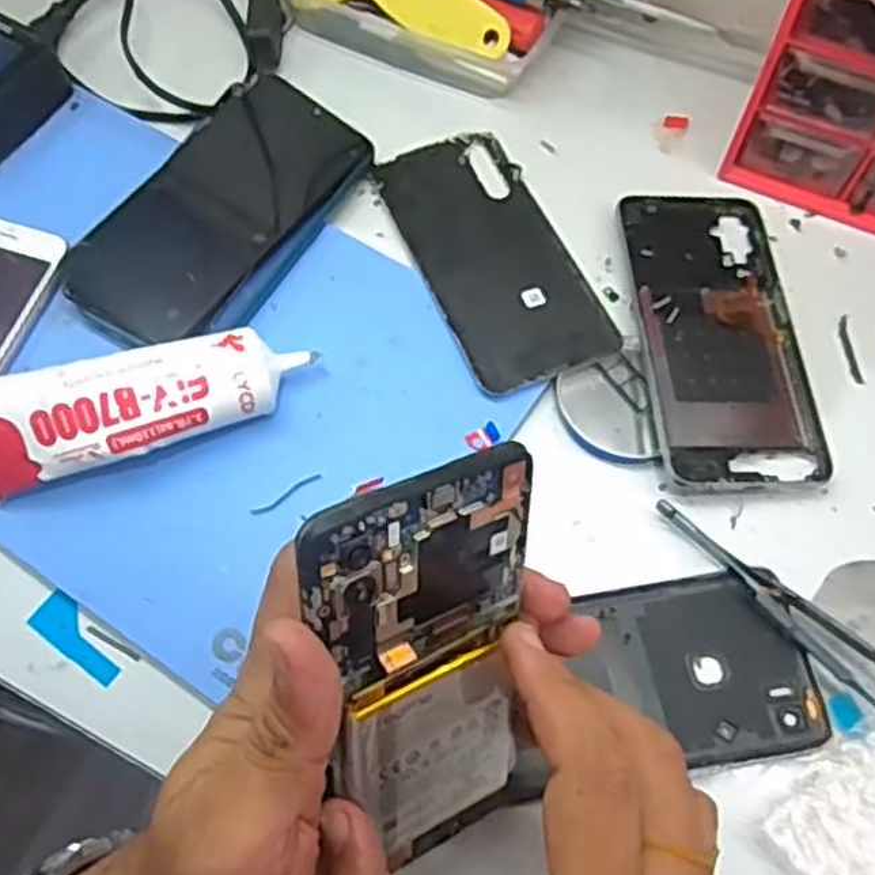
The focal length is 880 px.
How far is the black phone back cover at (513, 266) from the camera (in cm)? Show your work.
Edges: (432, 144), (556, 377)
Actual size parallel to the image plane ≈ 13.1 cm
Size in the image = √((556 - 432)² + (377 - 144)²) = 264 px
Distance = focal length × actual size / size in the image = 880 × 13.1 / 264 = 43.7 cm
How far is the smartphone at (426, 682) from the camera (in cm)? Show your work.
Edges: (407, 479), (450, 836)
Actual size parallel to the image plane ≈ 10.7 cm
Size in the image = √((450 - 407)² + (836 - 479)²) = 360 px
Distance = focal length × actual size / size in the image = 880 × 10.7 / 360 = 26.2 cm
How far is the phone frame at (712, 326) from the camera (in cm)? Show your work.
Edges: (700, 197), (749, 488)
Actual size parallel to the image plane ≈ 14.0 cm
Size in the image = √((749 - 700)² + (488 - 197)²) = 295 px
Distance = focal length × actual size / size in the image = 880 × 14.0 / 295 = 41.8 cm
